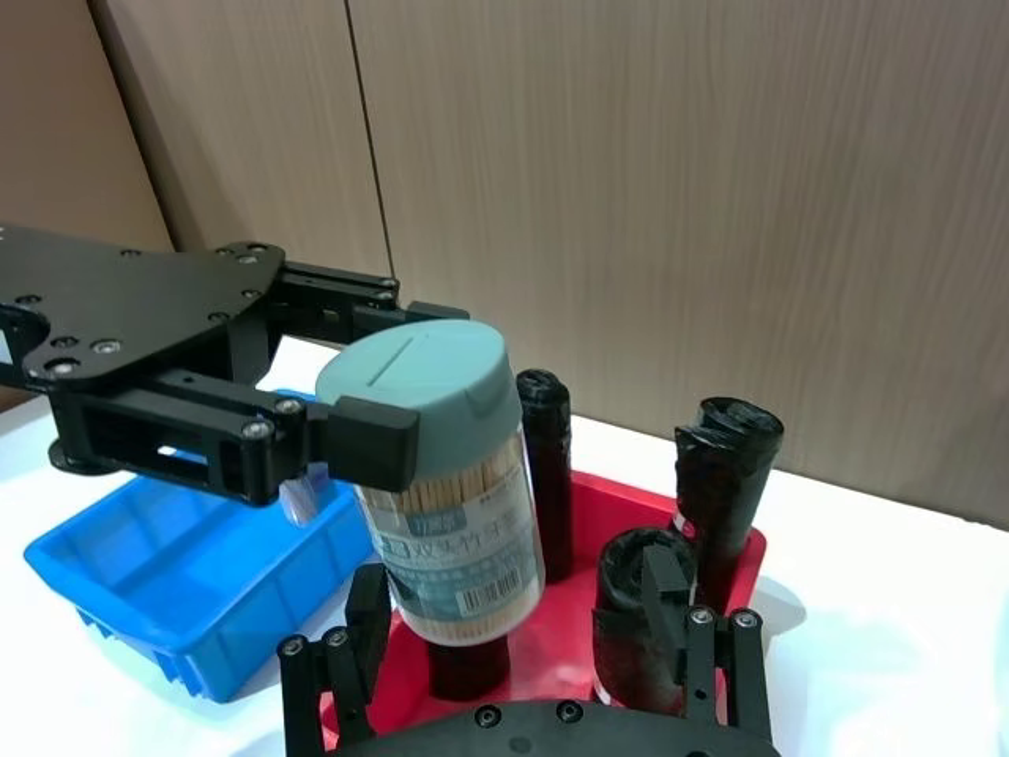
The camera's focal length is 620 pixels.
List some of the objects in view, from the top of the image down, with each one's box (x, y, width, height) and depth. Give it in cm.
1. black wrapped cylinder: [517, 369, 57, 215]; 38.5 cm
2. black wrapped cylinder: [675, 397, 109, 215]; 33.5 cm
3. red plastic tray: [320, 473, 446, 276]; 40.5 cm
4. blue plastic basket: [25, 478, 347, 224]; 47.9 cm
5. black wrapped cylinder: [593, 528, 102, 185]; 25.7 cm

